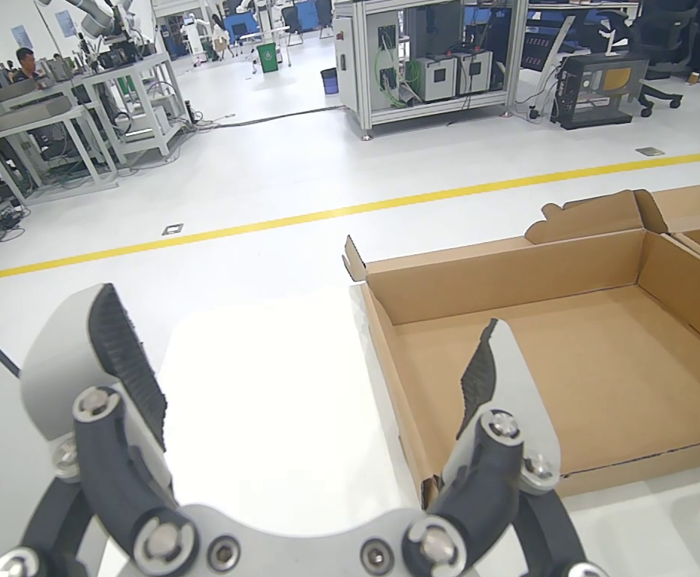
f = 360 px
Prompt: What's the camera's distance to the surface at column 401, row 109 in m?
Response: Looking through the camera, the surface at column 401, row 109 is about 2.94 m away.

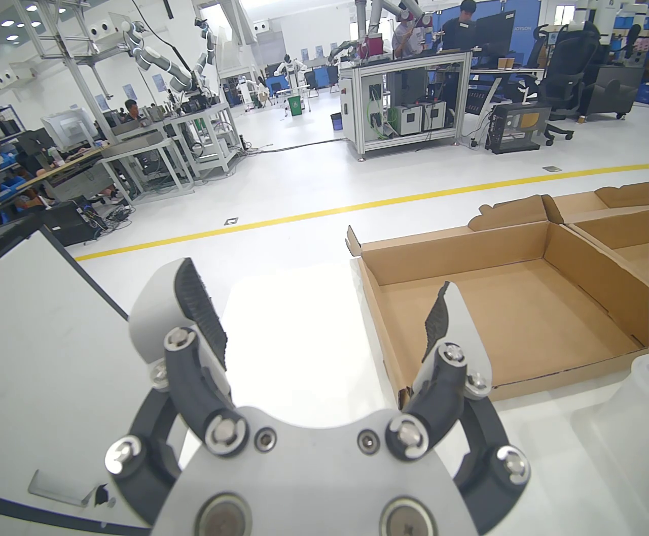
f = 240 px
Prompt: What's the camera's distance to the surface at column 299, row 169 in m?
Response: Looking through the camera, the surface at column 299, row 169 is about 3.00 m away.

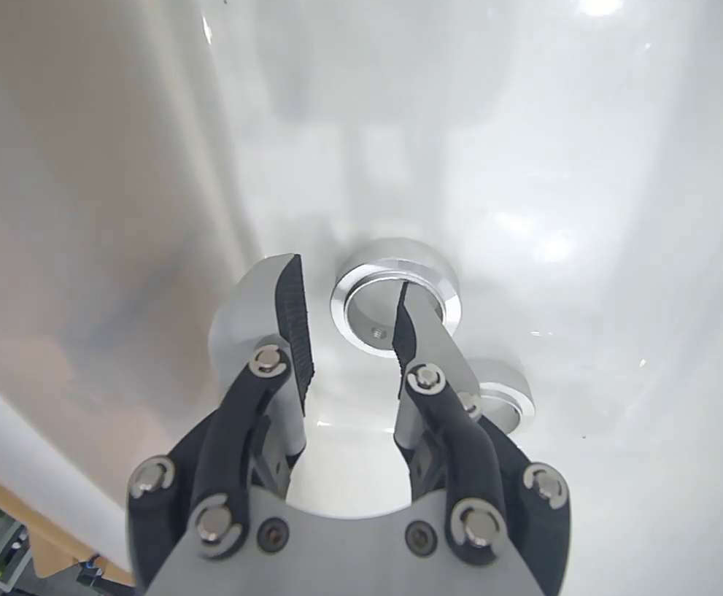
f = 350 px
Prompt: What's the camera's distance to the surface at column 257, row 237 in m?
Response: Looking through the camera, the surface at column 257, row 237 is about 0.13 m away.

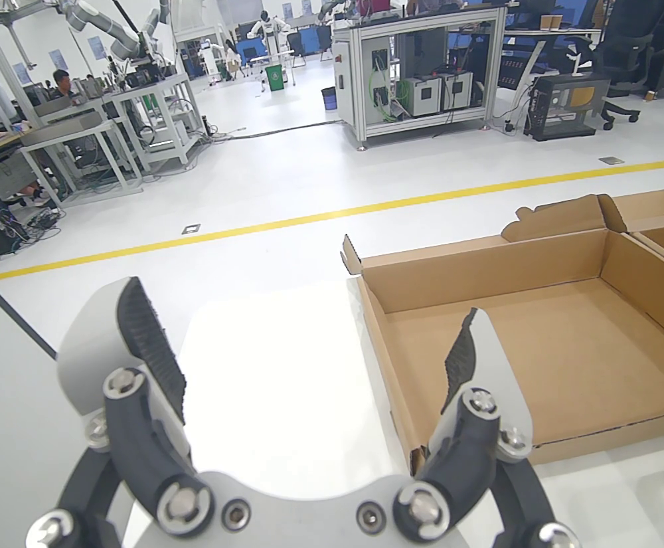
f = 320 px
Prompt: What's the camera's distance to the surface at column 497, row 8 in m?
Response: Looking through the camera, the surface at column 497, row 8 is about 2.53 m away.

